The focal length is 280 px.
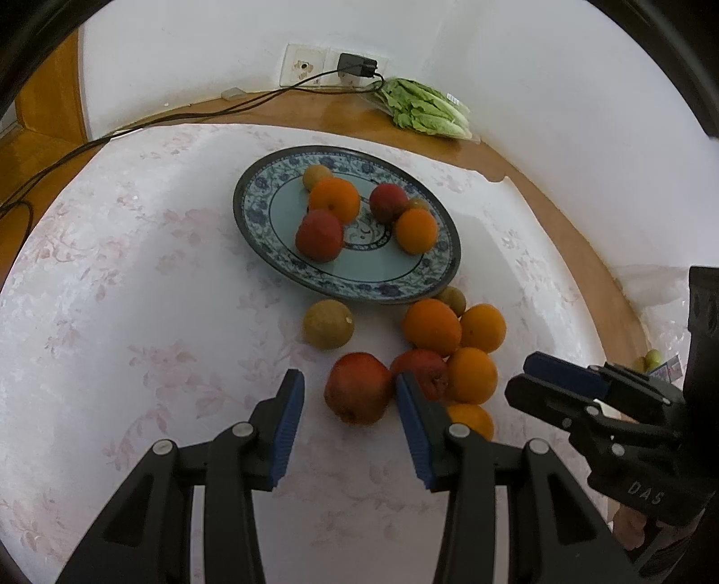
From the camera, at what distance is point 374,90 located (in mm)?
356

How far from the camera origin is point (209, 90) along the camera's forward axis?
28.8 centimetres

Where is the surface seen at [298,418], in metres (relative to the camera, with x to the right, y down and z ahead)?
(-0.019, 0.042, 0.101)

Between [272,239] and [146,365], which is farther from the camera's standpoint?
[272,239]

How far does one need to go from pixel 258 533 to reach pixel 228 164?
275 mm

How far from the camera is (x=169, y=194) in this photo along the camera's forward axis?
6.90 inches

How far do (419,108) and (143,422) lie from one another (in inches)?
21.26

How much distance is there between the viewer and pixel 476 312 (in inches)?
6.50

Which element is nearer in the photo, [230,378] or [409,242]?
[230,378]

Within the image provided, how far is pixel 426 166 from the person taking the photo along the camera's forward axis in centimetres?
31.5

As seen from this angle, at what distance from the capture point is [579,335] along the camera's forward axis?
0.234 meters

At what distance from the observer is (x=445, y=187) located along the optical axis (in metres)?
0.296

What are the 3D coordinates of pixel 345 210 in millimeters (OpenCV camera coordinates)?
(-1, -64, 175)

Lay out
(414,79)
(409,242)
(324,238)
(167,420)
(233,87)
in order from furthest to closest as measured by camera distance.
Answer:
1. (414,79)
2. (233,87)
3. (409,242)
4. (324,238)
5. (167,420)

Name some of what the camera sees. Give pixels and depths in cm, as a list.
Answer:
- plate [265,252]: 15.3 cm

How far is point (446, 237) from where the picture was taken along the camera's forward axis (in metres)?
0.214

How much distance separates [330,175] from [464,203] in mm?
176

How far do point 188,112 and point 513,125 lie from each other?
0.672 metres
